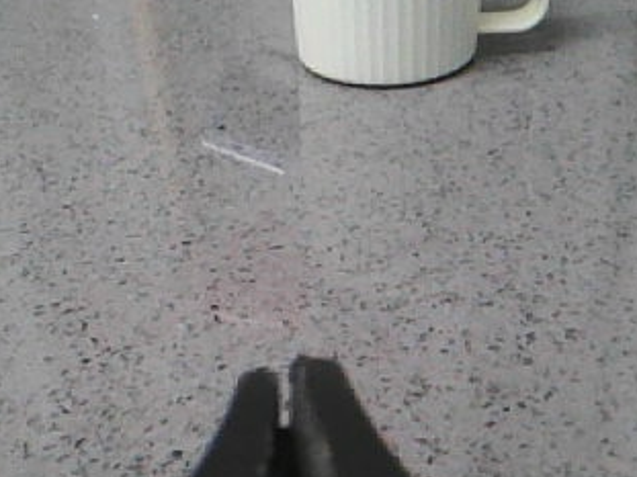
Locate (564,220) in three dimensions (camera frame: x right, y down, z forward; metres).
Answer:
(0.075, -0.006, 0.313)

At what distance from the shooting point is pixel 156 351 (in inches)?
10.42

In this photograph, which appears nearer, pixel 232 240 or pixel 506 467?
pixel 506 467

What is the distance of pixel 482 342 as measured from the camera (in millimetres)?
263

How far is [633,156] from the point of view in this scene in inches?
13.63

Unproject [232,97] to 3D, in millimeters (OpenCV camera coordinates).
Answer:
(-35, -57, 403)

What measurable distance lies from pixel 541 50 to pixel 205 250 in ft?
0.66

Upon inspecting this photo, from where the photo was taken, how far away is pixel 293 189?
33.6 centimetres

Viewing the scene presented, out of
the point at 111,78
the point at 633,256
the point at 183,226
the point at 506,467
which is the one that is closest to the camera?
the point at 506,467

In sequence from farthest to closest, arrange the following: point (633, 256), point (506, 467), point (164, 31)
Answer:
1. point (164, 31)
2. point (633, 256)
3. point (506, 467)

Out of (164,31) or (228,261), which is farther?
(164,31)

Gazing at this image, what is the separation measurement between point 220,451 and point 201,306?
188 millimetres

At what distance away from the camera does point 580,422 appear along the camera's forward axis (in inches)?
9.32

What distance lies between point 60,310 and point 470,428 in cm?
11.8

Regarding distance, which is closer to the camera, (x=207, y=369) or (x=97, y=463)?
(x=97, y=463)

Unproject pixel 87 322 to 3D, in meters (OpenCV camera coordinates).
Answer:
(-0.063, 0.023, 0.276)

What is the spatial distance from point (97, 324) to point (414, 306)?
0.09 m

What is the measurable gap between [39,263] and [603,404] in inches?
6.48

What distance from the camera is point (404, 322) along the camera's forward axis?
271mm

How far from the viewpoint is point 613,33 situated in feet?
1.46

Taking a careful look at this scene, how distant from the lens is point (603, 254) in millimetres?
296

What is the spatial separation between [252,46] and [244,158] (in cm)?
11.2

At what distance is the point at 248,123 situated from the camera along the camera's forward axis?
1.251 ft
